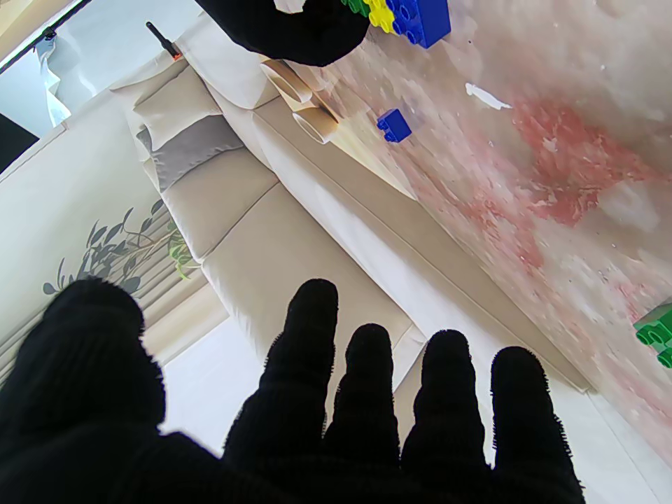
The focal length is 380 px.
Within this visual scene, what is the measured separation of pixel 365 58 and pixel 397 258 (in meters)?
0.288

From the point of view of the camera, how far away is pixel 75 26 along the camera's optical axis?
1.955m

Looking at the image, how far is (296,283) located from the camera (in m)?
0.610

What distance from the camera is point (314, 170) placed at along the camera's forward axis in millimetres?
690

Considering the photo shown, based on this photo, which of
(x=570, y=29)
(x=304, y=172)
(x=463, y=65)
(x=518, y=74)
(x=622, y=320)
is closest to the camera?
(x=570, y=29)

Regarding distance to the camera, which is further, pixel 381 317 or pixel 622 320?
pixel 381 317

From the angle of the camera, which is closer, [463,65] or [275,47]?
[463,65]

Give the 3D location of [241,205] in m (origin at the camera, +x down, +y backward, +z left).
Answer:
(-0.086, -0.706, 0.174)

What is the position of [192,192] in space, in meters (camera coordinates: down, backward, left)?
(-0.117, -0.749, 0.278)

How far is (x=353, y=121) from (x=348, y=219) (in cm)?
15.2

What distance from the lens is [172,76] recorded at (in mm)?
931

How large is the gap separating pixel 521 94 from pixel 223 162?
64.8 cm

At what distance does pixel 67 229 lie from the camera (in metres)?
0.801

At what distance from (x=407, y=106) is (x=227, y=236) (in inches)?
16.68

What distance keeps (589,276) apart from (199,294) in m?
0.555

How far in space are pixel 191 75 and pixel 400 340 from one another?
2.587 ft

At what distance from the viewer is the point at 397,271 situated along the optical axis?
56.8 centimetres

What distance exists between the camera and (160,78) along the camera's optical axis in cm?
94.1

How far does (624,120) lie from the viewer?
0.163 m

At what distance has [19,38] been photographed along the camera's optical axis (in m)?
1.338

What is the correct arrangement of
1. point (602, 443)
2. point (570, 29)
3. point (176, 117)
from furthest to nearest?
1. point (176, 117)
2. point (602, 443)
3. point (570, 29)

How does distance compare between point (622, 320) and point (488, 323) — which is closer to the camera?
point (622, 320)

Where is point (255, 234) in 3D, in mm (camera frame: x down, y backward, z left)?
(-30, -669, 139)
